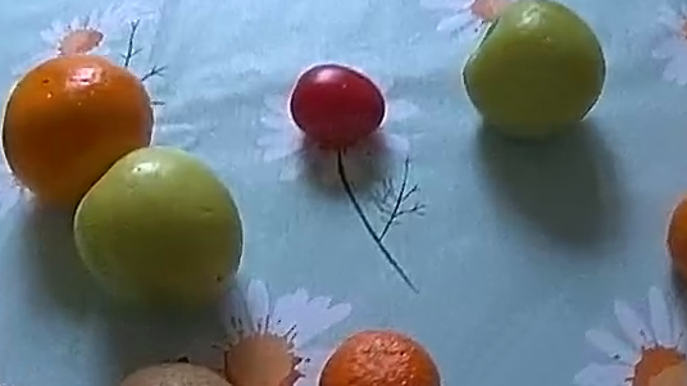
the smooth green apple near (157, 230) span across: 5.5 cm
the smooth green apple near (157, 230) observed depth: 23.7 cm
